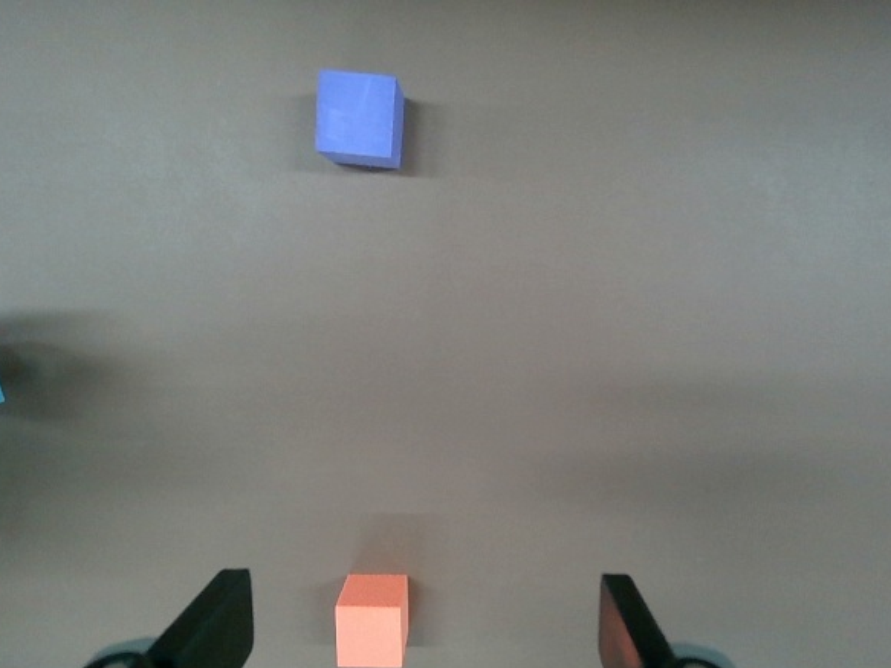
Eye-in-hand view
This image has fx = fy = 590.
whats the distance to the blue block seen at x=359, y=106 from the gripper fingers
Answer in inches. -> ~15.9 inches
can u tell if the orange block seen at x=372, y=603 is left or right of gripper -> Left
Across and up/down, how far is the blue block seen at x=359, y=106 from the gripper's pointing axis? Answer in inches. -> 2.8 inches left, 9.0 inches up
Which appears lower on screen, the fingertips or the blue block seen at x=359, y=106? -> The fingertips
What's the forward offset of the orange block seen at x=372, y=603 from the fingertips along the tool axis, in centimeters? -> ~36.2 centimeters
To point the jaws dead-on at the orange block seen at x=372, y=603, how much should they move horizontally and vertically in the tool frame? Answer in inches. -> 3.0 inches left, 7.9 inches down
